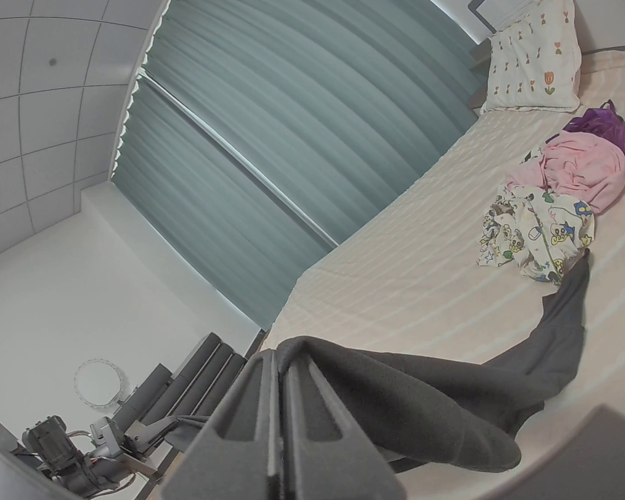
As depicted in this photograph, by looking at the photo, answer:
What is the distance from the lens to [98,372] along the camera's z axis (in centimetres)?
155.1

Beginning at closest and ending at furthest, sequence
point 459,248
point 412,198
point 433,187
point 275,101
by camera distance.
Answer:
point 459,248 < point 433,187 < point 412,198 < point 275,101

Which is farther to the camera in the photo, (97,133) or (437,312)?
(97,133)

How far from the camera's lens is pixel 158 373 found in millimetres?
1747

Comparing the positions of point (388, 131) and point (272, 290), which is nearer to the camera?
point (388, 131)

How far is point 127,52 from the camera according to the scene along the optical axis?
1232 millimetres

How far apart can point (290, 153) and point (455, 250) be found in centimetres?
141.1

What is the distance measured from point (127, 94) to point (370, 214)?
2.698 m

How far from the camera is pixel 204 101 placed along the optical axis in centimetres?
158.4

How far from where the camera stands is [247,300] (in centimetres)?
264.0

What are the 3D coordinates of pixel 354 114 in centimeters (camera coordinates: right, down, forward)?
(31.1, -91.3, 144.9)

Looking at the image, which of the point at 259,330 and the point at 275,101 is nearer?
the point at 275,101

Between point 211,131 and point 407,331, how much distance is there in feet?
6.514

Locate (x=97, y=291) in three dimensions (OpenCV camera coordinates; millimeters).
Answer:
(-2373, 524, 1915)

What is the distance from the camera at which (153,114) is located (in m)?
1.724

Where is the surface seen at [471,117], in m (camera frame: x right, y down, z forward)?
(1.097, -0.845, 1.274)

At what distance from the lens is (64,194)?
171.6 cm

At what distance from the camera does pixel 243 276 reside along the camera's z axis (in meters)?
2.454

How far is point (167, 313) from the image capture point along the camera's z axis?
2.382m

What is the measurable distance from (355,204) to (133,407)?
8.332 feet

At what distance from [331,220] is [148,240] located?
7.079 ft

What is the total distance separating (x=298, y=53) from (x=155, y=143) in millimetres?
1675

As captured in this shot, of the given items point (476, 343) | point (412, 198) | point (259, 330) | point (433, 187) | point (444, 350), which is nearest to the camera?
point (476, 343)
